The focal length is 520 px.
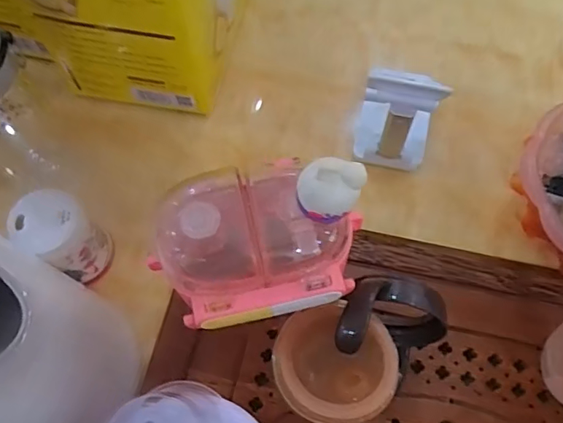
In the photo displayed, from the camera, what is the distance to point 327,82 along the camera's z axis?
0.546 metres

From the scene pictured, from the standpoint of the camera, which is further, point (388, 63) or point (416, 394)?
point (388, 63)

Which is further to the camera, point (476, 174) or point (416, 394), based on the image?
point (476, 174)

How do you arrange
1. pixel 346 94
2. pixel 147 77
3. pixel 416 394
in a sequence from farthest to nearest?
pixel 346 94 > pixel 147 77 > pixel 416 394

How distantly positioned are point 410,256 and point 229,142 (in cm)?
20.7

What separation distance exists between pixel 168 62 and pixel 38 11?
114 millimetres

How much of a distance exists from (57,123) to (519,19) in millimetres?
500

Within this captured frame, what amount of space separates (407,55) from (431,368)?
0.324 metres

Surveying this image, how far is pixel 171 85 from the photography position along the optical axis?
19.02 inches

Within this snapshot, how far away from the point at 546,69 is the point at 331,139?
243 millimetres

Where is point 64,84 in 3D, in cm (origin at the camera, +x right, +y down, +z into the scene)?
(-21.5, -12.5, 51.6)

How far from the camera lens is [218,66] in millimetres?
513

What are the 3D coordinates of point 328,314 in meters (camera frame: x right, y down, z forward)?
(0.030, 0.065, 0.330)

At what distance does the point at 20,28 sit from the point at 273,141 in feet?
0.921

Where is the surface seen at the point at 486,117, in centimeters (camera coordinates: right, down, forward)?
(20.6, -9.4, 52.4)

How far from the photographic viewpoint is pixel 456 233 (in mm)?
474

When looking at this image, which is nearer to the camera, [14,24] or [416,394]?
[416,394]

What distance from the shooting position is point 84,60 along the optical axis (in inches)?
19.04

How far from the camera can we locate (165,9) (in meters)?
0.402

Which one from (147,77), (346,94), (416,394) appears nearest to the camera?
(416,394)

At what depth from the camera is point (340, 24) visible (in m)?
0.575

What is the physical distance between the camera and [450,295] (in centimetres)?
47.1

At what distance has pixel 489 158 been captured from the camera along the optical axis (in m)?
0.504
